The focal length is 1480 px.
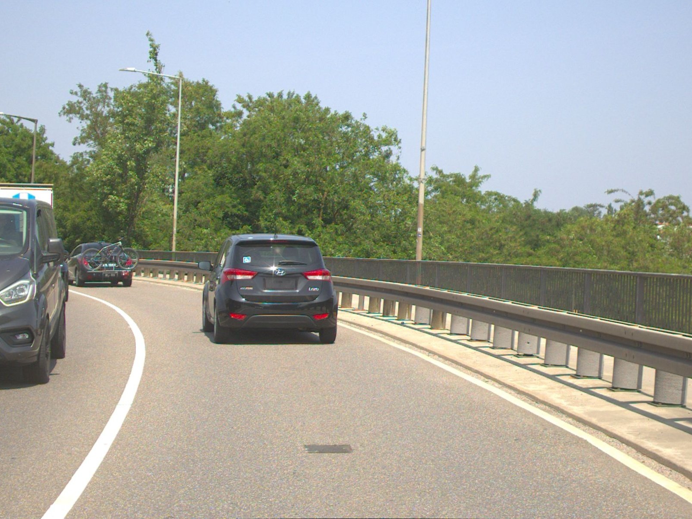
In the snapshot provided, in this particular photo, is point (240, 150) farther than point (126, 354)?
Yes

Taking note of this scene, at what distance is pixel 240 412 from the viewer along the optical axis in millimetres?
12995

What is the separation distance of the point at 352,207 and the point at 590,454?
189 ft

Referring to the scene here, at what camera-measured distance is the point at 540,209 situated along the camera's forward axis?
75.1m

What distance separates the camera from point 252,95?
75.8 m

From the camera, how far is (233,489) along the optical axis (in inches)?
355

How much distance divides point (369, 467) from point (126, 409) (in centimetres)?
380

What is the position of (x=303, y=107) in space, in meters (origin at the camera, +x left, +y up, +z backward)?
(2.15, 7.63, -74.80)

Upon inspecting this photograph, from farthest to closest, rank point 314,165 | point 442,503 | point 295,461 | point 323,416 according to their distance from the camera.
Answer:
point 314,165
point 323,416
point 295,461
point 442,503

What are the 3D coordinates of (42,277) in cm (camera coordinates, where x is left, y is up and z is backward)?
(315, -18, -1542)

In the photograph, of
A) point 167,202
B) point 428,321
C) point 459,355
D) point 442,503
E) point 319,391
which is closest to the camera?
point 442,503

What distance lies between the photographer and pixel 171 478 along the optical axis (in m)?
9.37

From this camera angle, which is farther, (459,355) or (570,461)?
(459,355)

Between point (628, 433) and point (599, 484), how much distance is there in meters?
2.05

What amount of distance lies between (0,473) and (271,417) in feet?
11.1

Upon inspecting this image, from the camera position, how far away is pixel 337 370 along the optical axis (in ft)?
55.7

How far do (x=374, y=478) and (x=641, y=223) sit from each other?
6421 centimetres

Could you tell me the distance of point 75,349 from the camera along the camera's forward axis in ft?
63.8

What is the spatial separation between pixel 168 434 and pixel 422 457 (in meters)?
2.20

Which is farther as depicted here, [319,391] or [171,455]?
[319,391]

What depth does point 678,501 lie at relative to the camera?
8.62m

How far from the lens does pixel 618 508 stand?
28.0ft

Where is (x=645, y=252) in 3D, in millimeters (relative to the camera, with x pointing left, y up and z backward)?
(-14540, 350, -71864)
